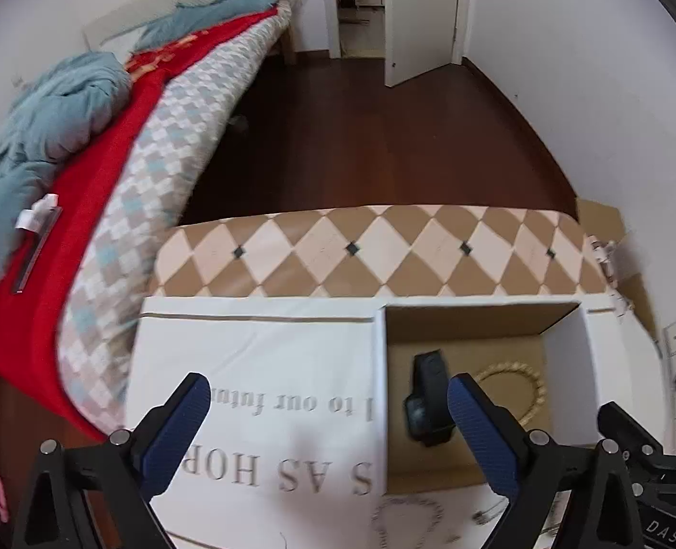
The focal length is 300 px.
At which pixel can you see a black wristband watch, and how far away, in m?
(426, 403), 0.178 m

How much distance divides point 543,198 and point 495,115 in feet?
2.017

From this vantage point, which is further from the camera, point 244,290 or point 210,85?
point 210,85

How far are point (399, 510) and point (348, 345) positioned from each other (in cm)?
15.3

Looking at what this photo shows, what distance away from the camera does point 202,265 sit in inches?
11.78

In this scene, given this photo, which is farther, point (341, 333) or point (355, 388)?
point (341, 333)

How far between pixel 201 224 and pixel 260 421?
239mm

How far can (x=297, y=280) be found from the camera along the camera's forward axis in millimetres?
284

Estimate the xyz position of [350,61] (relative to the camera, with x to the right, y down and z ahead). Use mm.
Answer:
(98, -1456, 1617)

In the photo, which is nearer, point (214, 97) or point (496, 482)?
point (496, 482)

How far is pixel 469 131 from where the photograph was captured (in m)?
1.144

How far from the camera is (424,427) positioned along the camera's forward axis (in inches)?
7.33

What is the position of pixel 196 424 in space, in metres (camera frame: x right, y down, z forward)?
(-0.051, 0.053, 0.087)

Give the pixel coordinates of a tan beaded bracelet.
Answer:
[524, 385]

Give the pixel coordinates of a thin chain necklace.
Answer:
[405, 527]

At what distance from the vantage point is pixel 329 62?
5.278ft

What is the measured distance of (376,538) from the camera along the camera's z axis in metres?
0.163

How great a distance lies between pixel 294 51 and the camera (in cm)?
155.5

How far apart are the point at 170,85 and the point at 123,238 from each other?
475 mm

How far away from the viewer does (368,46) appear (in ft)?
5.888
